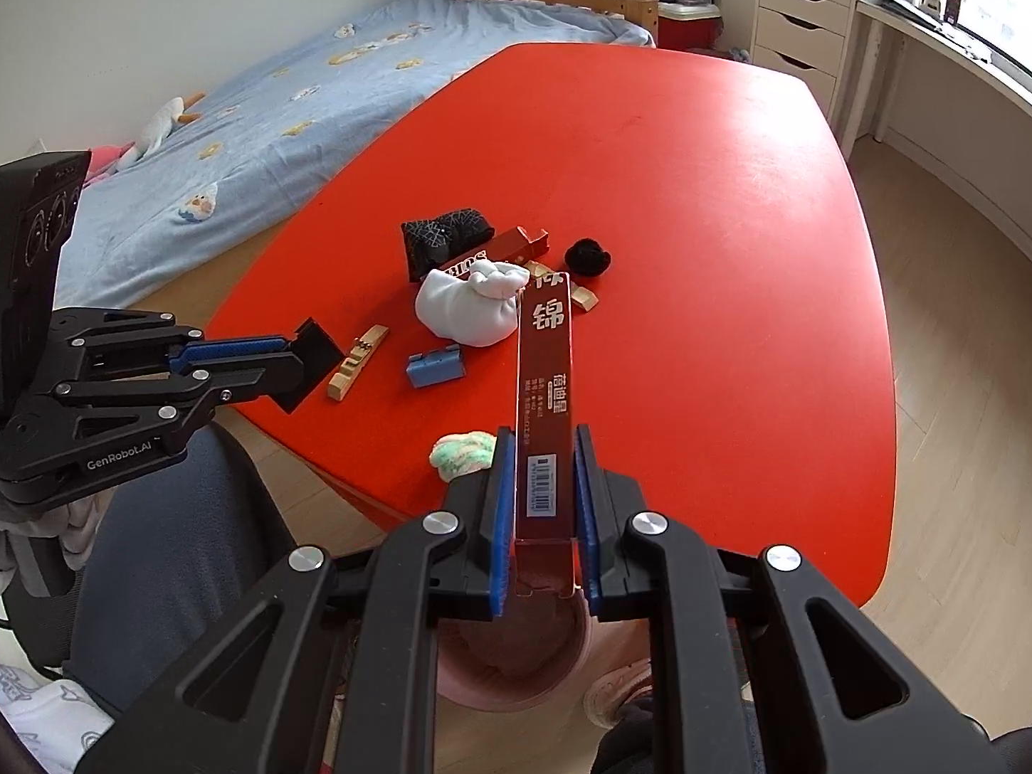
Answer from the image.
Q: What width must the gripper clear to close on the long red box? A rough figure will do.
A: 14 mm
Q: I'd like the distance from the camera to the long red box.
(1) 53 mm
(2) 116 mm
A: (2)
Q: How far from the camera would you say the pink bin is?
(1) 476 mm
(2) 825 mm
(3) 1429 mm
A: (1)
